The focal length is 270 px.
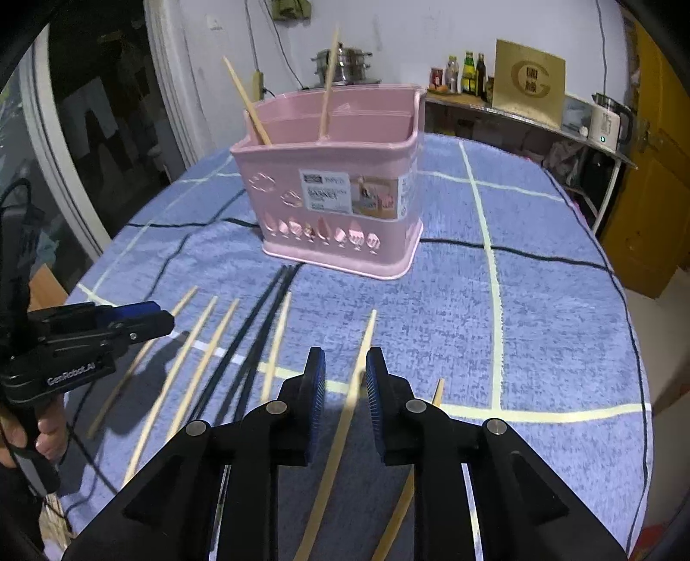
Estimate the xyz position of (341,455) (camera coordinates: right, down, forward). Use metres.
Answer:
(-0.001, 0.093, 0.129)

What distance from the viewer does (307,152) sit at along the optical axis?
0.16 m

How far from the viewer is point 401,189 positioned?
6.31 inches

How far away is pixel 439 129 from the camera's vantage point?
1.12 metres

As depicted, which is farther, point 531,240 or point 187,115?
point 187,115

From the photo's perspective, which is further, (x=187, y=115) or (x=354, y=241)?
(x=187, y=115)

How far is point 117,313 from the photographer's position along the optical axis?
0.15m

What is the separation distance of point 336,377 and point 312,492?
7.5cm

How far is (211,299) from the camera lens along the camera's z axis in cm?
22.2

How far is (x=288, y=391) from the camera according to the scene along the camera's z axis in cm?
9.2

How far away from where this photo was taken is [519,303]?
17.7cm

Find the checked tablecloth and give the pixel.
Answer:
(539,302)

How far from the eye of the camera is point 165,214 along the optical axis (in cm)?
36.7

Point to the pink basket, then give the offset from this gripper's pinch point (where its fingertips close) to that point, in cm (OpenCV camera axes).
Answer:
(341,190), offset (-0.2, -10.4, 4.4)

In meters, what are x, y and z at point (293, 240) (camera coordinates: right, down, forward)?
(-0.045, -0.045, 0.234)

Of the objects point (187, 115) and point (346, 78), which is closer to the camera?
point (187, 115)

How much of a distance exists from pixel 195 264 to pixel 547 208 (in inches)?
17.43

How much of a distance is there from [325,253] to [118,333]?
176mm

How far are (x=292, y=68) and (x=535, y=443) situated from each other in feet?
5.96
